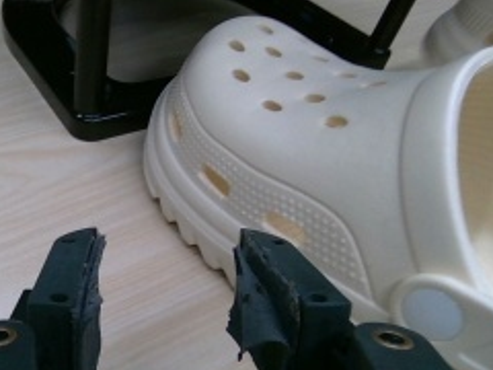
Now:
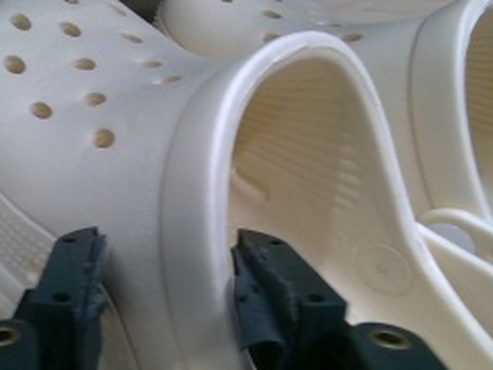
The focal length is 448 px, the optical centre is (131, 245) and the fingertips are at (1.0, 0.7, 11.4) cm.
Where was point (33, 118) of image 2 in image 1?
[268, 111]
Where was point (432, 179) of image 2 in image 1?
out of view
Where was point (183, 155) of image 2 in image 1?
[419, 126]
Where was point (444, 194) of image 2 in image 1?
out of view
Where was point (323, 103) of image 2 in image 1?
out of view
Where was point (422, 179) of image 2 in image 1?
out of view
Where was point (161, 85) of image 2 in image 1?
[370, 87]
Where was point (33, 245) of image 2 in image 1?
[275, 199]
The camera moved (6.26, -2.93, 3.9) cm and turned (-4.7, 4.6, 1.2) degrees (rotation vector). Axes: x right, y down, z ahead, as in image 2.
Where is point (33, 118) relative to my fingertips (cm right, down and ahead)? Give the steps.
Match in image 1: (268, 111)
Lens distortion: small
Without the rotation = (268, 111) rotated by (4.7, -4.6, -1.2) degrees = (230, 71)
Shift in x = 230 - 33 = 197 px
Pixels from centre = 230 - 131 = 99 px
Depth = (focal length * move right - pixels from centre * move ahead) / shift = (448 * 6.26 - 99 * 3.9) / 197 = (2804.48 - 386.1) / 197 = 2418.38 / 197 = 12.3 cm
Right of the camera = (x - centre x) * depth / focal length = (33 - 131) * 12.3 / 448 = -2.7 cm
Down from the camera = (y - centre y) * depth / focal length = (118 - 245) * 12.3 / 448 = -3.5 cm
Offset = (right, down, depth) - fingertips = (-2.7, -3.5, 12.3) - (1.0, 0.7, 11.4) = (-3.7, -4.2, 0.9) cm
Would the fingertips close on that exact spot? no
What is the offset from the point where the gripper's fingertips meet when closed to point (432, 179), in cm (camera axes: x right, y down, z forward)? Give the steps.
Match in image 1: out of view, so can't triangulate
Depth by eye ≈ 14.2 cm
Right of the camera = (x - centre x) * depth / focal length = (432 - 131) * 14.2 / 448 = 9.5 cm
Down from the camera = (y - centre y) * depth / focal length = (179 - 245) * 14.2 / 448 = -2.1 cm
Offset = (right, down, depth) - fingertips = (9.5, -2.1, 14.2) - (1.0, 0.7, 11.4) = (8.5, -2.8, 2.8) cm
Would the fingertips close on that exact spot? no
